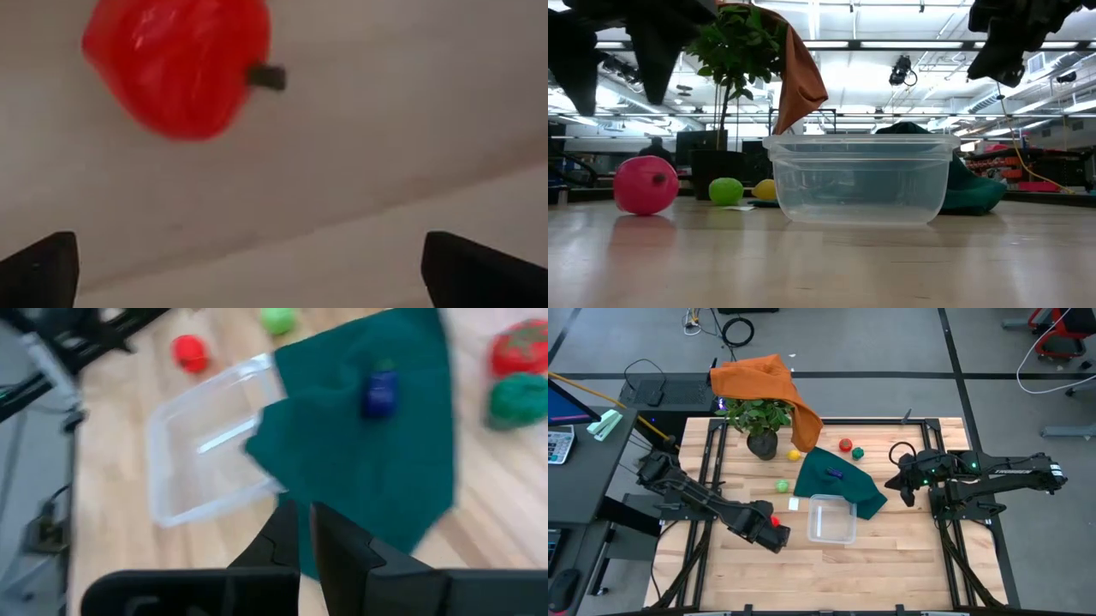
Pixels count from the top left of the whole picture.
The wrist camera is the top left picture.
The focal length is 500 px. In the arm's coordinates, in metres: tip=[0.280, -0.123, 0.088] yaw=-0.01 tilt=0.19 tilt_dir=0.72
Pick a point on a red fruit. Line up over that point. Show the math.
Red fruit: at (179, 45)
Spot straight below the gripper: (200, 167)
Gap right in the picture ≈ -0.011 m
Gap up in the picture ≈ 0.047 m
Picture right, in the arm's axes = (cos(yaw), sin(yaw)) = (cos(-0.01), sin(-0.01)) = (1.000, -0.010)
Picture up, in the arm's axes = (-sin(yaw), cos(yaw)) = (0.010, 1.000)
Move = gap right × picture right + gap up × picture up = -0.011 × (1.000, -0.010) + 0.047 × (0.010, 1.000) = (-0.011, 0.047) m
Goal = tip + move = (0.280, -0.123) + (-0.011, 0.047) = (0.269, -0.076) m
Distance to move = √((-0.011)² + 0.047²) = 0.048 m
Lined up already (within 0.02 m)? 0.048 ≥ 0.02, so no
